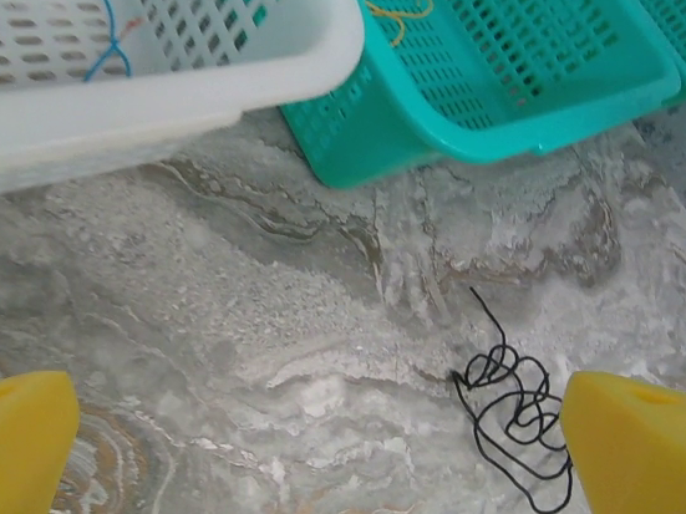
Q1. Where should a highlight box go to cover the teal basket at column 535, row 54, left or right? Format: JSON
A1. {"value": "right"}

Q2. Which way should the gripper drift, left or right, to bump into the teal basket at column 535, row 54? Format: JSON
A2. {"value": "right"}

